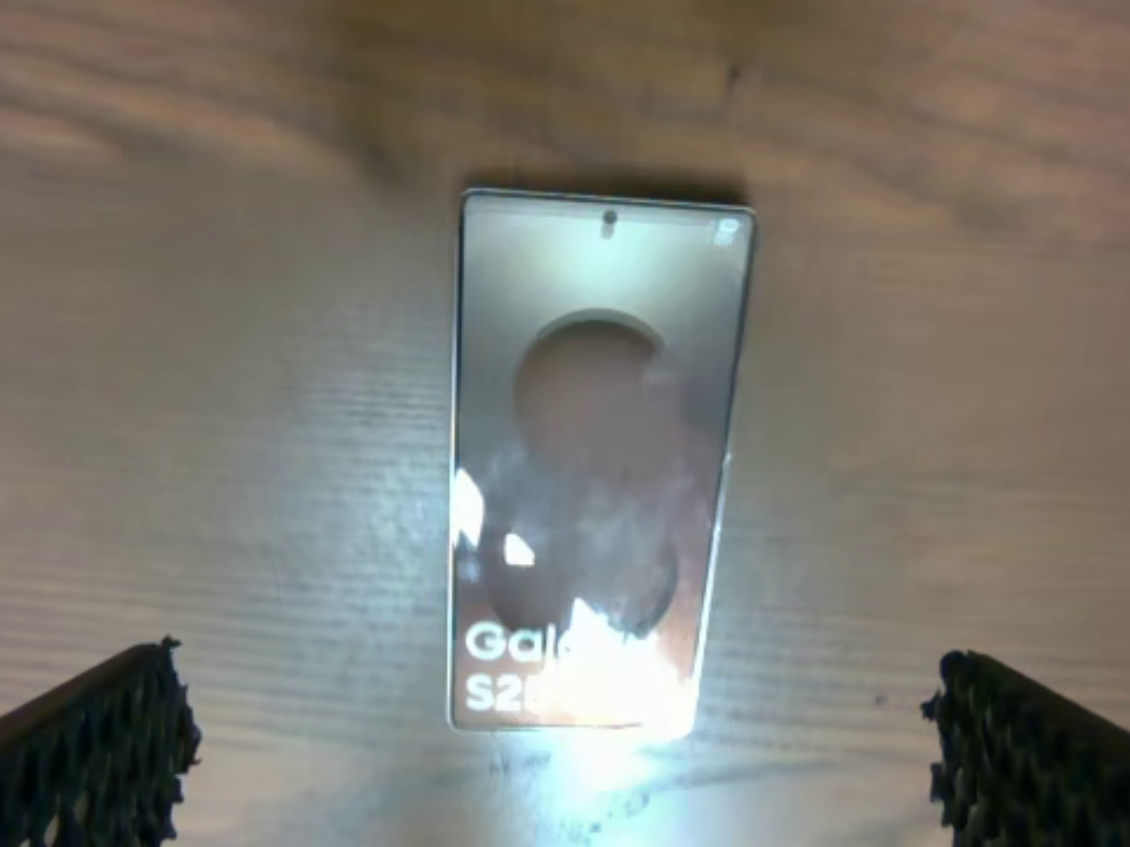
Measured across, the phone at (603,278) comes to 7.9 centimeters.
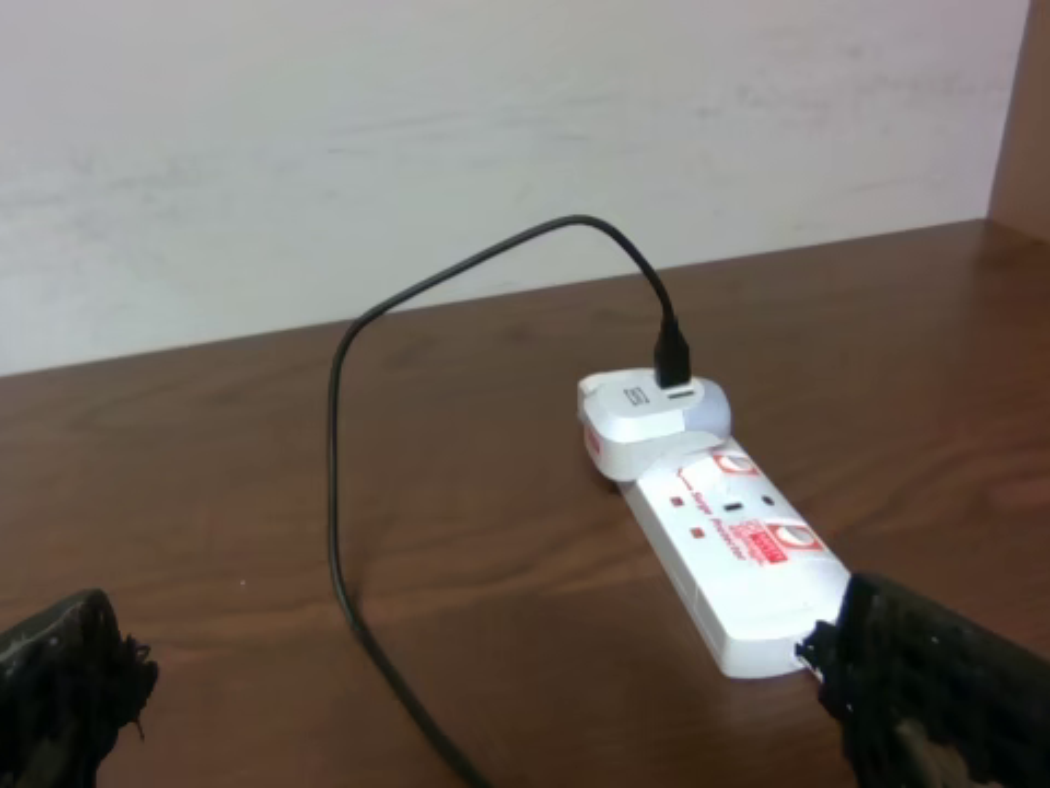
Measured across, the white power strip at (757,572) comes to 6.3 centimeters.
